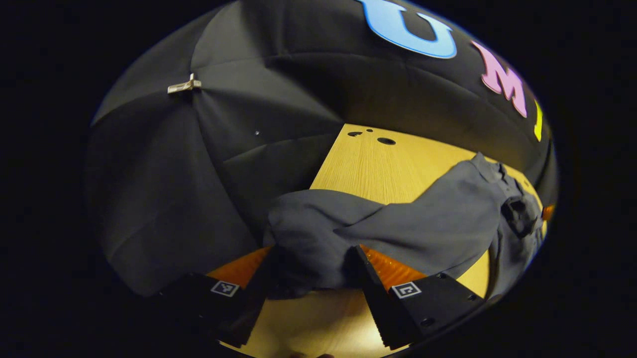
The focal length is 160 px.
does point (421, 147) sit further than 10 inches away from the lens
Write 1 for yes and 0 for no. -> 1
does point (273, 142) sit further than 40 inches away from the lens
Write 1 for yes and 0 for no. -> 0
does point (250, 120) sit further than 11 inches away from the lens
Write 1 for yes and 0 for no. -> 1
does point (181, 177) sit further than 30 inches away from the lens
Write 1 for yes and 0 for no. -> 0
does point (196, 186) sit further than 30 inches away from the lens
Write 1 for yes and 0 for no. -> 0
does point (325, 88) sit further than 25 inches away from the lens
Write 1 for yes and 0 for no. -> 0
